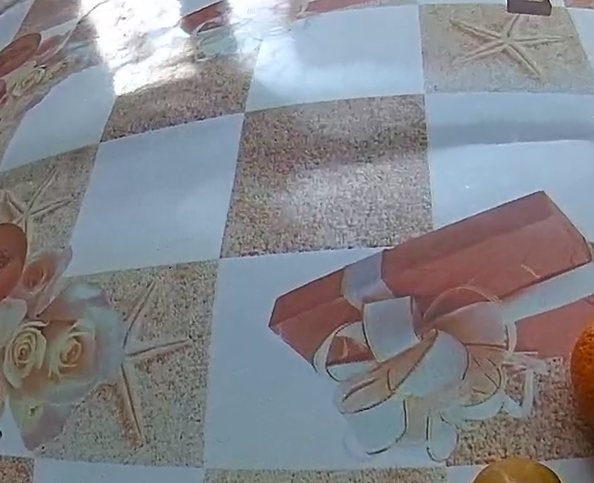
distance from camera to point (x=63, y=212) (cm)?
19.8 centimetres
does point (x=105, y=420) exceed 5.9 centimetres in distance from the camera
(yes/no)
yes
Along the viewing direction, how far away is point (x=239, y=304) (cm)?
15.5 centimetres
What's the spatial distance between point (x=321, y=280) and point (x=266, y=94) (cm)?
8.7 centimetres
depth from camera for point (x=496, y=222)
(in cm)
14.9 centimetres
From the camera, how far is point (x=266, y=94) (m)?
0.200 metres
